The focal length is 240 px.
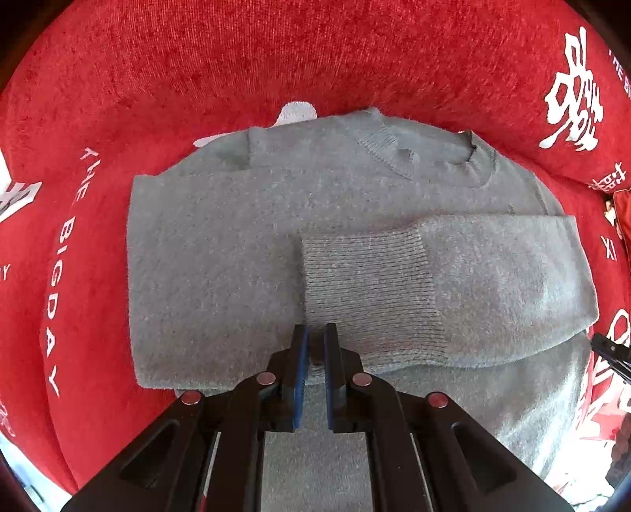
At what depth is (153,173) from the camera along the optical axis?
0.549 ft

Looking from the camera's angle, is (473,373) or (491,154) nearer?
(473,373)

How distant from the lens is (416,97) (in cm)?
16.3

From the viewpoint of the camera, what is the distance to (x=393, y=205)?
165mm

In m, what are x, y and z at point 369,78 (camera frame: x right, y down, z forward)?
(0.042, -0.149, 0.147)

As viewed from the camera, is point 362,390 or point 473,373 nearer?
point 362,390

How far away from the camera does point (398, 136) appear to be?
7.44 inches

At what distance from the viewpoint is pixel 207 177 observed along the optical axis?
15.6 centimetres

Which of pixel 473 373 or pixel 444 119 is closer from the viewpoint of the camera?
pixel 473 373

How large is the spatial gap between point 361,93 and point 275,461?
277mm

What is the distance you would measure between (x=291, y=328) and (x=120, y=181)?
209 millimetres

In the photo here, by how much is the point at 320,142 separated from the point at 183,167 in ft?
0.369

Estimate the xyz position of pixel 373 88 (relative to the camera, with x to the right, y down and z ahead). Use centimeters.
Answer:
(4.7, -14.7, 15.8)

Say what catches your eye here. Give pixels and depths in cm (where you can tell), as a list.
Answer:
- red cover (237, 59)
- ribbed cuff (367, 292): 14.1 cm
- grey sweater (221, 252): 14.2 cm

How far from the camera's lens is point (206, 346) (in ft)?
0.409

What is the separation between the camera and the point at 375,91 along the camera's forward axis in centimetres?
16.2

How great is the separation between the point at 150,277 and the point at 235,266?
2.43 inches

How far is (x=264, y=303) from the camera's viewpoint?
0.451 feet
